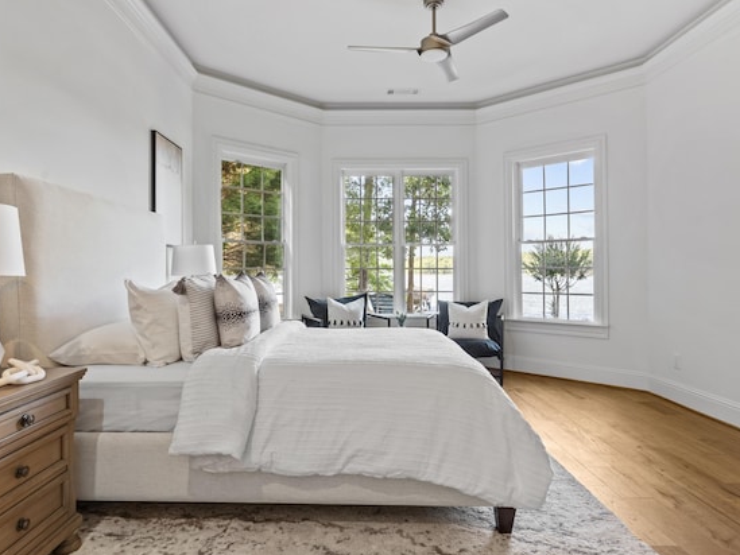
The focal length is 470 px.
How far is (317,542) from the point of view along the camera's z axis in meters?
1.88

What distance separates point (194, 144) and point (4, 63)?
236 centimetres

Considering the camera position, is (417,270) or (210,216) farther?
(417,270)

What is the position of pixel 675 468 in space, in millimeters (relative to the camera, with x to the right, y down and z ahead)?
(1709, 1068, 2680)

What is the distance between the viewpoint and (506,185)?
17.3 ft

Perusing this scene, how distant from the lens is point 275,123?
5.01 m

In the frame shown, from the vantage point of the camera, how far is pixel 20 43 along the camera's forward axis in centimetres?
216

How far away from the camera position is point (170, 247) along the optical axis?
3763 millimetres

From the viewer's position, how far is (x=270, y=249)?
16.5ft

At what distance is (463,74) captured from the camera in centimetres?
466

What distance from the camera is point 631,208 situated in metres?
4.57

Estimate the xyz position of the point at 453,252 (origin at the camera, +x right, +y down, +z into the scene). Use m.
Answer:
(0.98, -0.29, 5.52)

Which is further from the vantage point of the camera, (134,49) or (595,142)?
(595,142)

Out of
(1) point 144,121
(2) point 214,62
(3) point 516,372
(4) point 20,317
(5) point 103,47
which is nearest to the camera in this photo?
(4) point 20,317

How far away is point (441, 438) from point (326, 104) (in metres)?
4.36

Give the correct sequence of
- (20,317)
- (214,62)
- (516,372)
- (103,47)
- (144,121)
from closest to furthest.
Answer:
(20,317) < (103,47) < (144,121) < (214,62) < (516,372)

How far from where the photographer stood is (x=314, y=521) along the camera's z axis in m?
2.03

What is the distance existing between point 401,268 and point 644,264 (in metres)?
2.45

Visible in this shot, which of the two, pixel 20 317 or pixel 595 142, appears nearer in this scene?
pixel 20 317

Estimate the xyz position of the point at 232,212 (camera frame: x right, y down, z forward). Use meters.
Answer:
(-1.42, -0.67, 4.74)

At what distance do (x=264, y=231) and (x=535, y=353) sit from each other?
322cm

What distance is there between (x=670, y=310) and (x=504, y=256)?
1.66m

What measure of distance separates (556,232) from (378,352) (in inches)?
140
